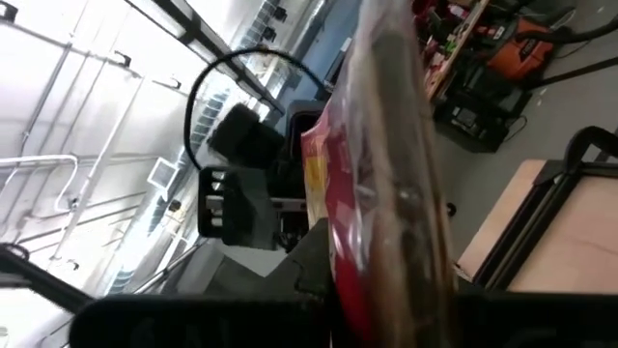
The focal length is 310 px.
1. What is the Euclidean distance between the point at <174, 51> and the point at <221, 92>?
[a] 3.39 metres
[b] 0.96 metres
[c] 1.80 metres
[b]
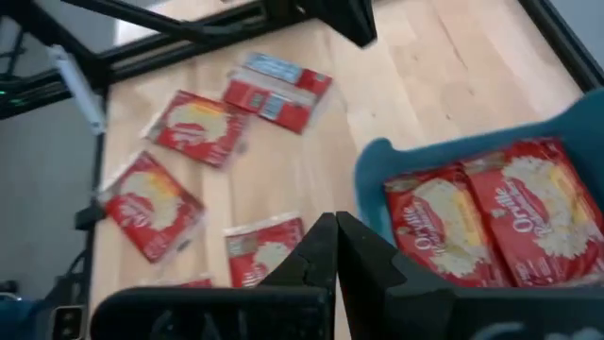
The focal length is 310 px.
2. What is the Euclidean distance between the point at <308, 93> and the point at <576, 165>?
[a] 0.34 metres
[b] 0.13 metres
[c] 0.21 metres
[a]
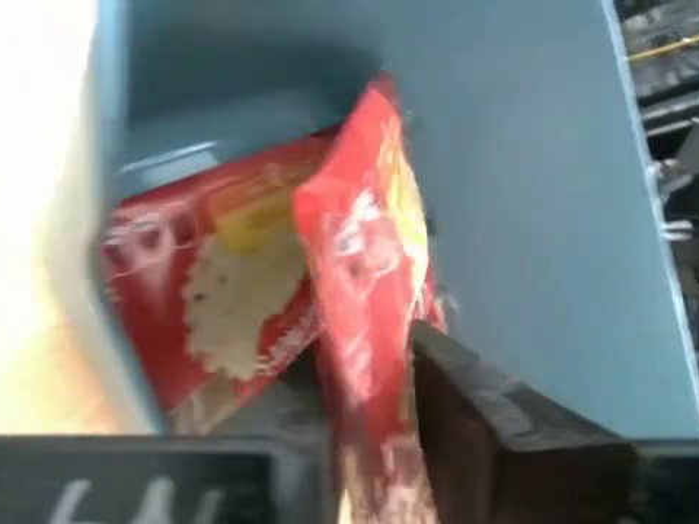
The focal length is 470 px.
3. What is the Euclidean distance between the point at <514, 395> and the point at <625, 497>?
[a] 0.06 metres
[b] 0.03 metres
[b]
